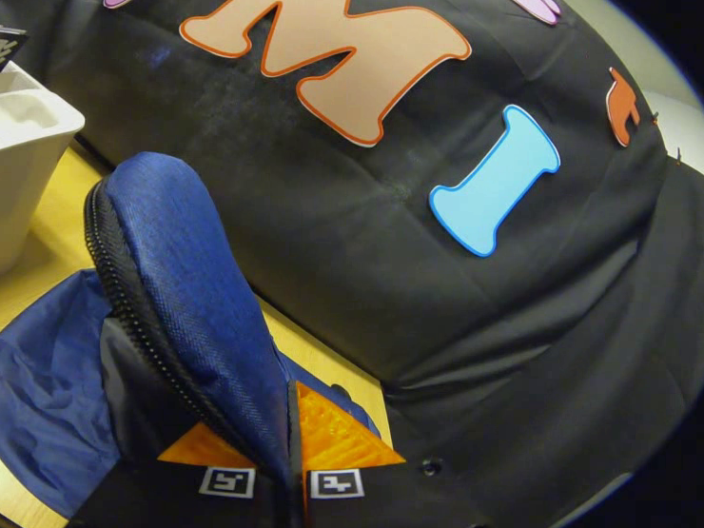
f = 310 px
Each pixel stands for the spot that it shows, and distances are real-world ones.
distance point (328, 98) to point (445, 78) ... 0.186 m
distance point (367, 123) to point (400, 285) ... 0.286 m
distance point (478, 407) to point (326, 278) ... 0.552 m
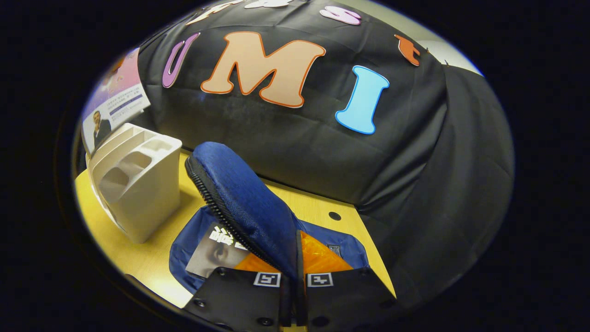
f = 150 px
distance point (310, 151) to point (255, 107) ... 0.248 m
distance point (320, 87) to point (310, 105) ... 0.077 m
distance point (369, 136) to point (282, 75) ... 0.374 m
